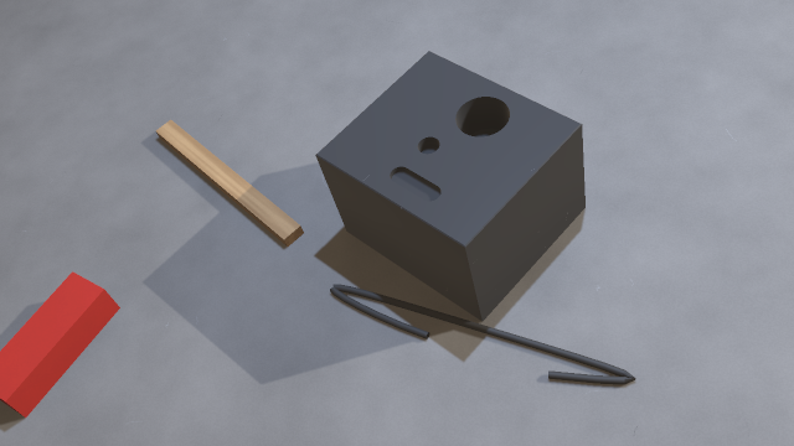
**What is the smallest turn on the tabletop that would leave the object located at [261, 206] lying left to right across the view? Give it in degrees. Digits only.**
47

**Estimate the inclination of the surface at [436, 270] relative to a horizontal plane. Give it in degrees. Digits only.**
90

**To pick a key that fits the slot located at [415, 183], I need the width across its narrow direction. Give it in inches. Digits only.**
0.3

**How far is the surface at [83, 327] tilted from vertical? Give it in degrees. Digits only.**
0

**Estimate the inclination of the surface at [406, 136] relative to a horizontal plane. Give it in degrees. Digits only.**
0

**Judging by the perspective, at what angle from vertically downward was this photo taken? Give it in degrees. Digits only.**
38

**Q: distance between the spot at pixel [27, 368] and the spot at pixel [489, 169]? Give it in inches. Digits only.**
8.8

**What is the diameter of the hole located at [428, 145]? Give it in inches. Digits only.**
0.4

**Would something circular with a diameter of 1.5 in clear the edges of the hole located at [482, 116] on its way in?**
Nope.

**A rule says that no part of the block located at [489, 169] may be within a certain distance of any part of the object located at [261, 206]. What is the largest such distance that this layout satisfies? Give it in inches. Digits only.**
0.8

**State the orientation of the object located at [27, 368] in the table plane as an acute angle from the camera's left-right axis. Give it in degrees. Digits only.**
57

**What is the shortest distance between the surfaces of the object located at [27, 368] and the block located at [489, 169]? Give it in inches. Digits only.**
4.5

